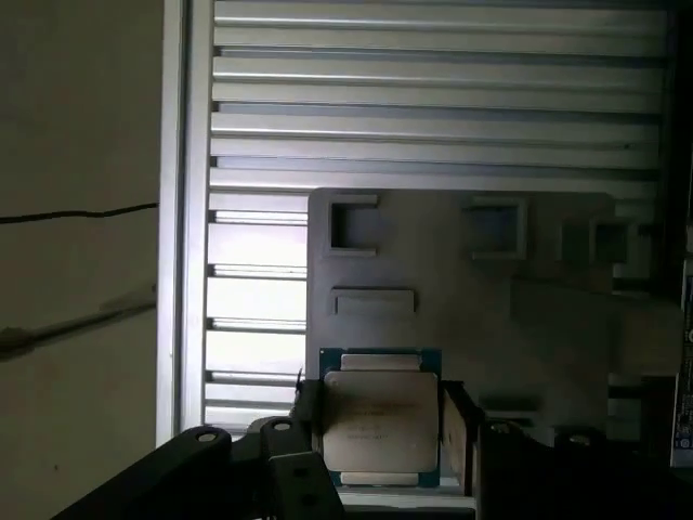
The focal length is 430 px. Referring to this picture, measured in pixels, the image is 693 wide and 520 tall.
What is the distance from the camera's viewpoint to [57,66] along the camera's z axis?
114.1 cm

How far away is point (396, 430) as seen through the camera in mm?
157

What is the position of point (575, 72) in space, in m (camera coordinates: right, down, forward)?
(0.162, -0.137, 0.301)

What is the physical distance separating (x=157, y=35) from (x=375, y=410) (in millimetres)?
1286

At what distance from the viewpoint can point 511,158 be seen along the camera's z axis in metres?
0.305

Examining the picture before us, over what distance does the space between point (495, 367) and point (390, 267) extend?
0.105 meters

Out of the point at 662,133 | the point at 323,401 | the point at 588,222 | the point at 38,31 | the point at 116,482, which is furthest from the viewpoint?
the point at 38,31

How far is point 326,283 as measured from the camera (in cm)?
30.5

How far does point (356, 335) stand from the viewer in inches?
12.04

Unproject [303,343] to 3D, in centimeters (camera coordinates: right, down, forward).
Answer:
(-3.2, 5.8, 31.5)

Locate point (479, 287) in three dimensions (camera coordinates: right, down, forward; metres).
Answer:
(0.093, 0.016, 0.304)

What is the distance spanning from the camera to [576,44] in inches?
11.82

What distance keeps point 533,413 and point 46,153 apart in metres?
1.341

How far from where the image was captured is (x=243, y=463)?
0.104 metres

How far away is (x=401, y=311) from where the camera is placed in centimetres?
29.6

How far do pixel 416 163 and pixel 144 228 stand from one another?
1040 mm

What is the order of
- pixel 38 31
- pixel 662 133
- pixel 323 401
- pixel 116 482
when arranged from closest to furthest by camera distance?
pixel 116 482, pixel 323 401, pixel 662 133, pixel 38 31

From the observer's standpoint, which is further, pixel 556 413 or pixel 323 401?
pixel 556 413

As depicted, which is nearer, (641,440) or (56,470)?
(641,440)

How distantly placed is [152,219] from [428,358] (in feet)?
3.755

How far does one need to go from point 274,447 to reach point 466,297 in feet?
0.745

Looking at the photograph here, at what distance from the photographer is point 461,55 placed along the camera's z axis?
304mm

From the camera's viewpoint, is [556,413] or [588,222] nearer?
[588,222]
